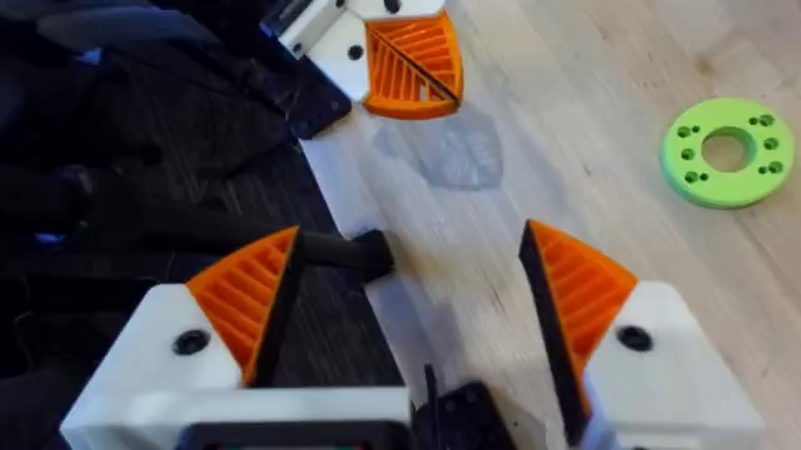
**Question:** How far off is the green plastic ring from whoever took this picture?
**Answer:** 0.356 meters

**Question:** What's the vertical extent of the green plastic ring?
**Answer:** 0.020 meters

